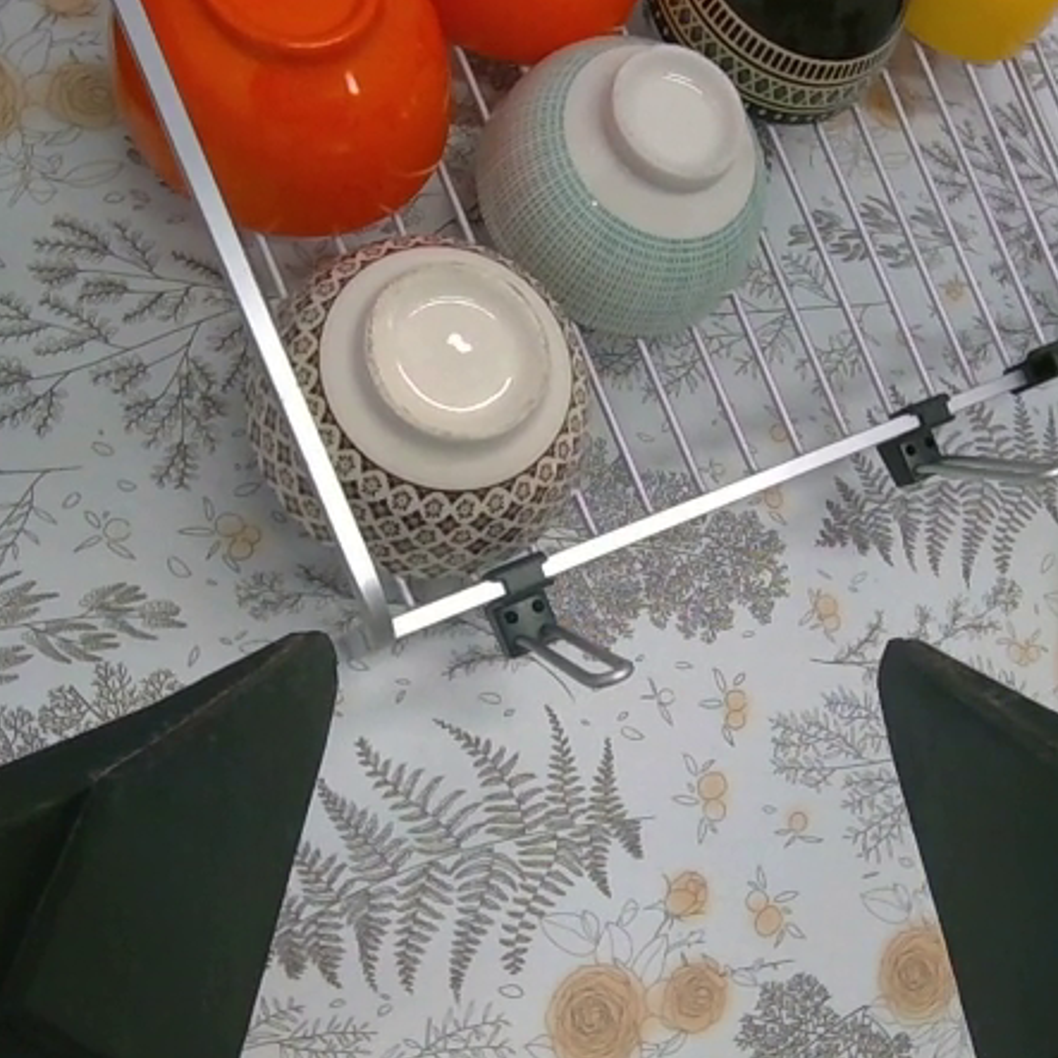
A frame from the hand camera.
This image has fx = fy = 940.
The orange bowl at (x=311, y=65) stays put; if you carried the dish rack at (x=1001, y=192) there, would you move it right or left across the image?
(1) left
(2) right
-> (1)
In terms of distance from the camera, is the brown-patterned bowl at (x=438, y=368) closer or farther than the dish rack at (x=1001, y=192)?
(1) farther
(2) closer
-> (2)
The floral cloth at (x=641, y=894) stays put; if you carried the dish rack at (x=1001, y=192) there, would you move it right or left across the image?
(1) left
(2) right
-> (1)
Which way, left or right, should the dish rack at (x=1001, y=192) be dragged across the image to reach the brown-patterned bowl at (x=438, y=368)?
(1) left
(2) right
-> (1)
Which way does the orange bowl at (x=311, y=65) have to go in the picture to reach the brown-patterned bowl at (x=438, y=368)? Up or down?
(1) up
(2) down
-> (2)
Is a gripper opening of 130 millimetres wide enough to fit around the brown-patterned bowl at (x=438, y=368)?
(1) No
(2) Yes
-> (2)
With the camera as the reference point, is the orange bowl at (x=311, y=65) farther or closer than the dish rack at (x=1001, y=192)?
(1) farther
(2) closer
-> (2)
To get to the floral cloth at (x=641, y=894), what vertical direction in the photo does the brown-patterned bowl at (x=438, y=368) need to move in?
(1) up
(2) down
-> (2)
